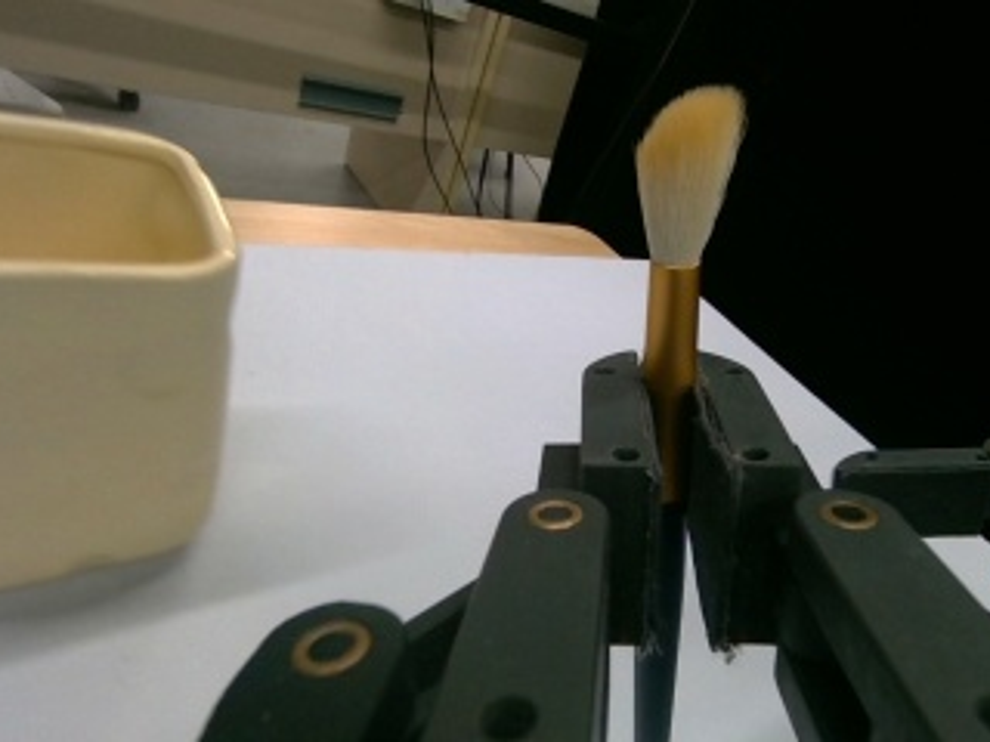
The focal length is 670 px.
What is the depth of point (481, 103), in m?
1.51
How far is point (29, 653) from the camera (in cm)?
17.9
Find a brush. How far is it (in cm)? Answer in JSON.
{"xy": [688, 146], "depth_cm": 8.2}
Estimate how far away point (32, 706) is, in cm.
17.0
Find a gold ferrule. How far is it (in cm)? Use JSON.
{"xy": [672, 282], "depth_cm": 9.1}
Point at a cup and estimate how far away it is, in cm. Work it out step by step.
Position in the image: (85, 239)
Opposite edges: (89, 125), (89, 567)
Size in the image = 567 − 125 = 442 px
Actual size ≈ 12.8 cm
Depth = focal length × actual size / size in the image = 670 × 12.8 / 442 = 19.4 cm
